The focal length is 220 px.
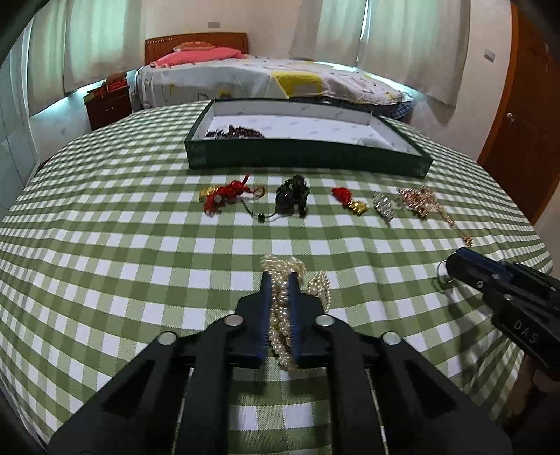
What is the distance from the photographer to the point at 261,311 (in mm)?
86

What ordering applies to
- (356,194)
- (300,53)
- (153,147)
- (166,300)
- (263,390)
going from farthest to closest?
(300,53) → (153,147) → (356,194) → (166,300) → (263,390)

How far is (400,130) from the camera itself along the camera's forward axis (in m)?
0.431

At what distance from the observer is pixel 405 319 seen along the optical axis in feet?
0.391

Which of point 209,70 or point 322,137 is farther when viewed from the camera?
point 209,70

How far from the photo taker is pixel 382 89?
3.538 ft

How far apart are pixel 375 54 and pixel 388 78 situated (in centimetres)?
25.4

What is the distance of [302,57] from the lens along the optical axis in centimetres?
166.5

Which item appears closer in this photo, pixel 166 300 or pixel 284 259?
pixel 166 300

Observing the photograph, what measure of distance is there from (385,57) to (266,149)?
1771 millimetres

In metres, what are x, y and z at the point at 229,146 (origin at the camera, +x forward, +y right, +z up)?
(0.206, -0.052, 0.081)

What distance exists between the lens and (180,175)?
212 millimetres

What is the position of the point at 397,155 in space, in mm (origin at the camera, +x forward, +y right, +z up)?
(234, 148, 89)

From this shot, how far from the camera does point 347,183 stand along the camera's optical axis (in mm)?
225

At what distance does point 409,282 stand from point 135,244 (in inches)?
8.52

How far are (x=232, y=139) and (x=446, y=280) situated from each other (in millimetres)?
241

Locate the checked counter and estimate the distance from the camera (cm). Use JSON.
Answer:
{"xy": [105, 263], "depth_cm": 12.6}

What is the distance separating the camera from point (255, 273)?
139 millimetres

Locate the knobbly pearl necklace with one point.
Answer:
(280, 315)
